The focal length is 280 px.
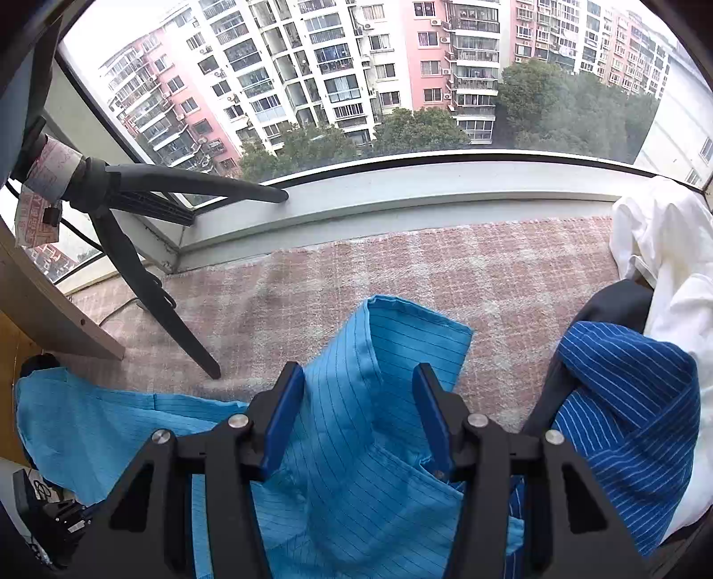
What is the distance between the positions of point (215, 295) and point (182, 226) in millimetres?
107

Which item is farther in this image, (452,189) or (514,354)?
(452,189)

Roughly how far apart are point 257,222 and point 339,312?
0.13 meters

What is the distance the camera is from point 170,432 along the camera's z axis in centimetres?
6.4

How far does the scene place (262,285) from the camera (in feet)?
0.76

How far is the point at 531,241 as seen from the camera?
201 millimetres

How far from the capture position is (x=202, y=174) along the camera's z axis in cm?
15.9

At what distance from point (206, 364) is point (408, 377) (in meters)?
0.16

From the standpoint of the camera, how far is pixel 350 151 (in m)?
0.23

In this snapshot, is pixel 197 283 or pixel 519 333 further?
pixel 197 283

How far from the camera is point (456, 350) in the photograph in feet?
0.42

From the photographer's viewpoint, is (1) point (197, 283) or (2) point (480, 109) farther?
(1) point (197, 283)

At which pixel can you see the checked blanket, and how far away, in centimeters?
(401, 267), 21.5 centimeters

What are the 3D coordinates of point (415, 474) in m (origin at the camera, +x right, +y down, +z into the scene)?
(0.026, 0.081, 0.105)

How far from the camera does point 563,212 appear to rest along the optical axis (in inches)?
8.11

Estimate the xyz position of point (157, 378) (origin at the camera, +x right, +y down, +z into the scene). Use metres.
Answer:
(-0.207, 0.084, 0.219)

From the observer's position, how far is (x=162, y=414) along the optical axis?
0.18 meters

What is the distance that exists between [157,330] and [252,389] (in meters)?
0.15
